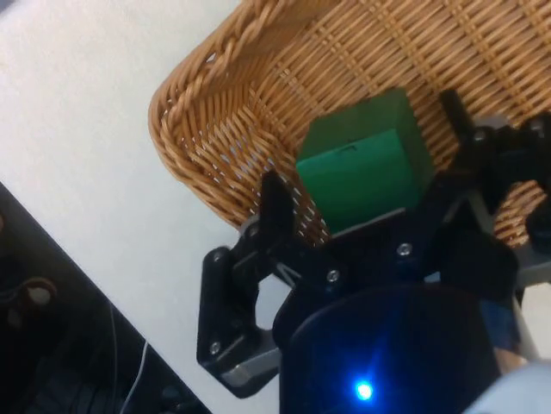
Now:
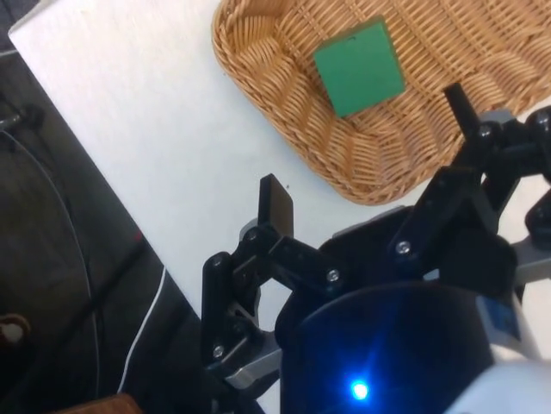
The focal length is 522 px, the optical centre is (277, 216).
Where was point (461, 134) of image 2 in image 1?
hidden
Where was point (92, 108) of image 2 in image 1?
[33, 173]
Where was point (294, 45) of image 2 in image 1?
[278, 118]
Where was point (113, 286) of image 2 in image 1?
hidden
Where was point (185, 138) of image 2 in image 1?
[150, 212]
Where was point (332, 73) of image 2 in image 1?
[324, 189]
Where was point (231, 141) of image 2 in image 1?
[206, 219]
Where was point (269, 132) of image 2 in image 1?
hidden
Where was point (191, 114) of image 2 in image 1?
[154, 186]
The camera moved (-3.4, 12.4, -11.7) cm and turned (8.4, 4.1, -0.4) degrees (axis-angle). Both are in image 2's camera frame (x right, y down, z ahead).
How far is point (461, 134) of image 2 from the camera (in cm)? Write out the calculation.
Match in image 1: hidden, so can't triangulate
Depth ~ 37.4 cm
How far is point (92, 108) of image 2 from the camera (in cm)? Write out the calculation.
Match in image 1: (33, 173)
Lens distortion: small
Without the rotation = (33, 173) rotated by (-8.4, -4.1, 0.4) degrees = (-14, 248)
Disparity in y = 248 - 108 = 140 px
Pixels from centre = 248 - 216 = 32 px
Depth = (focal length * move down - pixels from centre * move ahead) / disparity = (522 * 12.4 - 32 * (-11.7)) / 140 = (6472.8 - (-374.4)) / 140 = 6847.2 / 140 = 48.9 cm
